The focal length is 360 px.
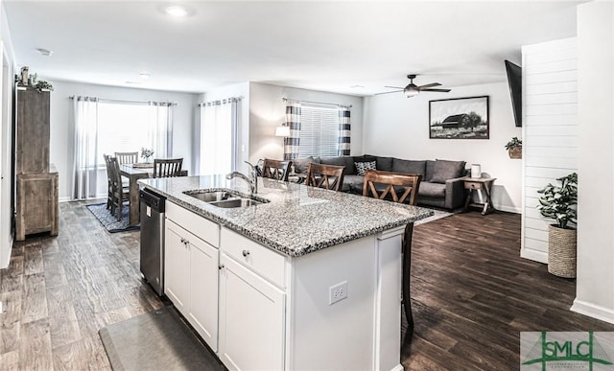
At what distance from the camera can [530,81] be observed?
12.4ft

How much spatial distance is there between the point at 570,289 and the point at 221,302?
116 inches

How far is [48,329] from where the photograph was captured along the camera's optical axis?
2.29 meters

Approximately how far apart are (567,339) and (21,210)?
5389mm

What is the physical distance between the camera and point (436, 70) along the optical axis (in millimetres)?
5227

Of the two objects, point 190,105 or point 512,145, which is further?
point 190,105

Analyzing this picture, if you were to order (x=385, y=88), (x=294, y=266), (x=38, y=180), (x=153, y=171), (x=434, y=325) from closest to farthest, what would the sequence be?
(x=294, y=266) → (x=434, y=325) → (x=38, y=180) → (x=153, y=171) → (x=385, y=88)

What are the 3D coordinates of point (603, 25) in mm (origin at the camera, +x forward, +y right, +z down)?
(2557, 2138, -1154)

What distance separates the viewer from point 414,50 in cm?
411

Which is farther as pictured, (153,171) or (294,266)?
(153,171)

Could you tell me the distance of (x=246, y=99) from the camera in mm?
6625

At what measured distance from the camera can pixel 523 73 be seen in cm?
381

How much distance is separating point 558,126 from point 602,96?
3.78 feet

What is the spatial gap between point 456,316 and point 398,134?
593 centimetres

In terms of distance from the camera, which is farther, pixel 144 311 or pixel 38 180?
pixel 38 180

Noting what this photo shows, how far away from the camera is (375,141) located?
8516 millimetres

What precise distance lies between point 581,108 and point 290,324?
265 centimetres

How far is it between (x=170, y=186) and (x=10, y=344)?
136 centimetres

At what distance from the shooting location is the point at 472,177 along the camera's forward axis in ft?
21.3

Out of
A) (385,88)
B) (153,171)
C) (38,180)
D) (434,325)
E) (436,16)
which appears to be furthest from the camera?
(385,88)

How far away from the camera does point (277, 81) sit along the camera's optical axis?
21.0 ft

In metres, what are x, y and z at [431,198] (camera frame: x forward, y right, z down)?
(6.50, 2.27, 0.25)

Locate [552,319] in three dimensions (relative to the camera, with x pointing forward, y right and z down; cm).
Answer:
(251, 173, 95)
